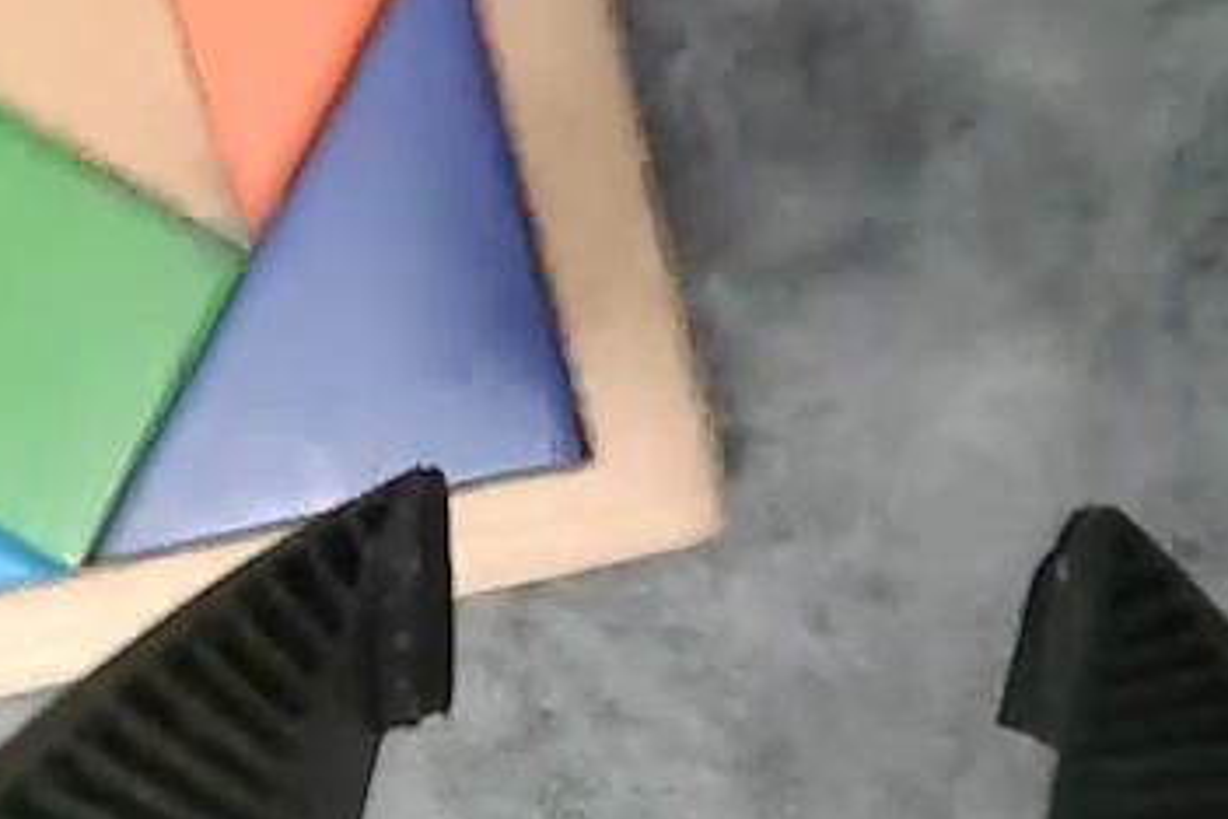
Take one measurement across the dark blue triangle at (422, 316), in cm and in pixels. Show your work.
True span ≈ 3.3 cm
Opposite edges: (264, 232), (572, 397)
Span in the image = sqrt((572 - 264)^2 + (397 - 232)^2) = 349 px
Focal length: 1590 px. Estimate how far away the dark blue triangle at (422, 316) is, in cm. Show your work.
Distance from the camera = focal length * true span / span in the image = 1590 * 3.3 / 349 = 15.0 cm
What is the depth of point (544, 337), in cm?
14.7
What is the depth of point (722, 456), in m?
0.150
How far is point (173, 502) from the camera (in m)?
0.156
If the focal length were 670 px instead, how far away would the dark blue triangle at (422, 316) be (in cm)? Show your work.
Distance from the camera = focal length * true span / span in the image = 670 * 3.3 / 349 = 6.3 cm
